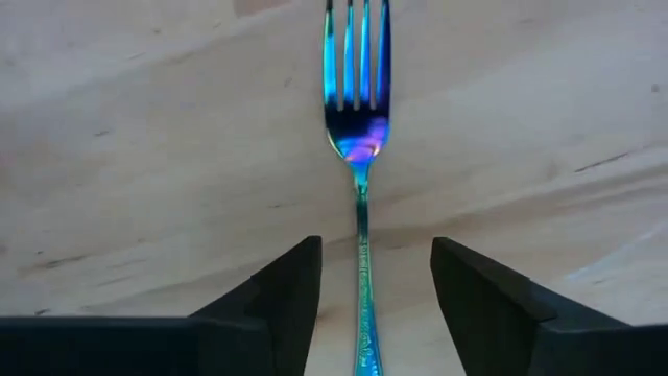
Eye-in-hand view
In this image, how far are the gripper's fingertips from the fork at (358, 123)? ~5.1 centimetres
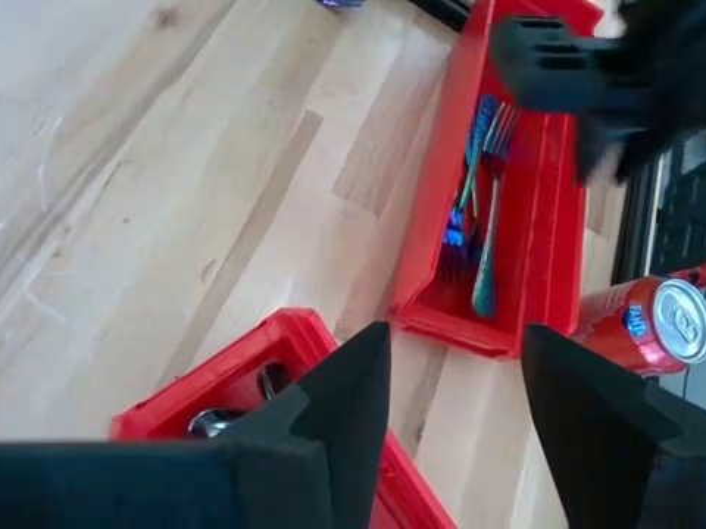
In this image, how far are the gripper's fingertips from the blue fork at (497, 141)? ~36.2 centimetres
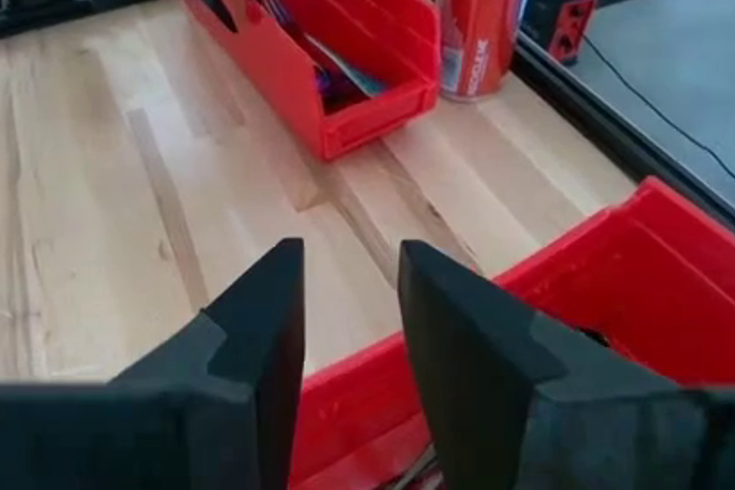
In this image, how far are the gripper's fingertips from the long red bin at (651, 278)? ~24.8 centimetres
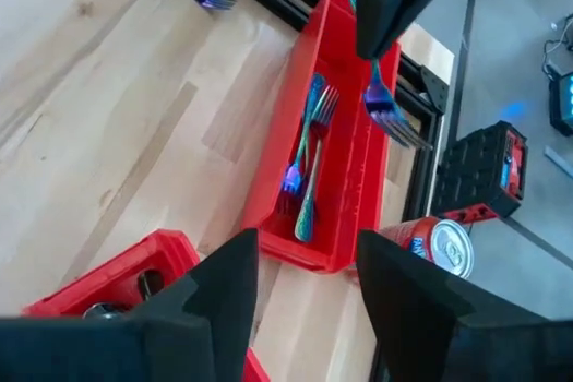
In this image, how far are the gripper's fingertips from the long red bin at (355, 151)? ~29.2 centimetres
